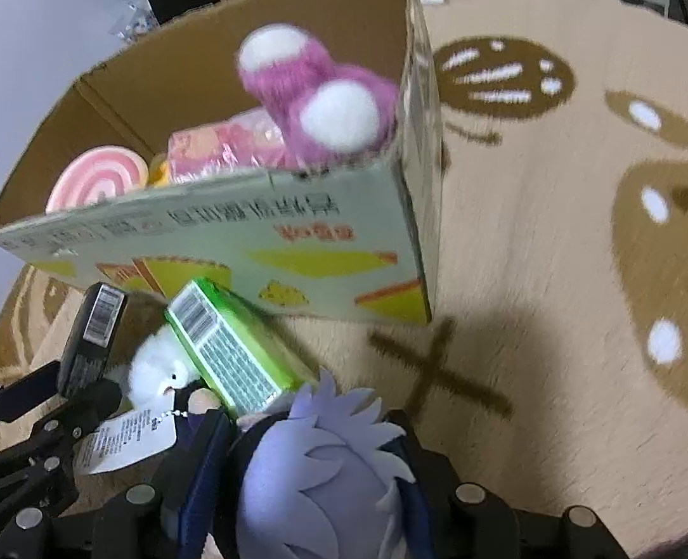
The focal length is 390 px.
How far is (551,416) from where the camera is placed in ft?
0.47

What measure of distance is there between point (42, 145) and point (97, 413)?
7.44 inches

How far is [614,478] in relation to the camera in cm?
12.0

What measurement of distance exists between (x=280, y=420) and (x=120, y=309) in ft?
0.44

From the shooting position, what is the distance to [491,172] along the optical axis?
209 mm

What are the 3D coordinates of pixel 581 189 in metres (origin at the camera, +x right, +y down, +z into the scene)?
(0.133, -0.053, 0.186)

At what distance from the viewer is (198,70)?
0.719ft

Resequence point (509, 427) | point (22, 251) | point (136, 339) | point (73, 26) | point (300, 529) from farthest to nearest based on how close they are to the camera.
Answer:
point (73, 26), point (136, 339), point (22, 251), point (509, 427), point (300, 529)

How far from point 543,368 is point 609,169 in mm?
130

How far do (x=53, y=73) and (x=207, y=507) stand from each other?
1.23 m

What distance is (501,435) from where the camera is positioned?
14.5 cm

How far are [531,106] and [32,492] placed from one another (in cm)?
32.8

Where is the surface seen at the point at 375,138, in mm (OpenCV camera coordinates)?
(8, -34, 91)

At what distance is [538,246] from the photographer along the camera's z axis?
18.0 cm

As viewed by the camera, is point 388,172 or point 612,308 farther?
point 612,308

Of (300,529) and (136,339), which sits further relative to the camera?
(136,339)

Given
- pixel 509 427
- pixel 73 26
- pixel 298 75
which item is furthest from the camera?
pixel 73 26

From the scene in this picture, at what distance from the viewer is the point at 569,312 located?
0.16m

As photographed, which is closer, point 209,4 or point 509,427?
point 509,427

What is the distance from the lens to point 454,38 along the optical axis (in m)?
0.28

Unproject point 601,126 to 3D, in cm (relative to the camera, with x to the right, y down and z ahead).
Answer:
(16.9, -10.3, 20.1)

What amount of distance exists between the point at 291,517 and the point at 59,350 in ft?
0.87

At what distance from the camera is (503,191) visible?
0.20 meters
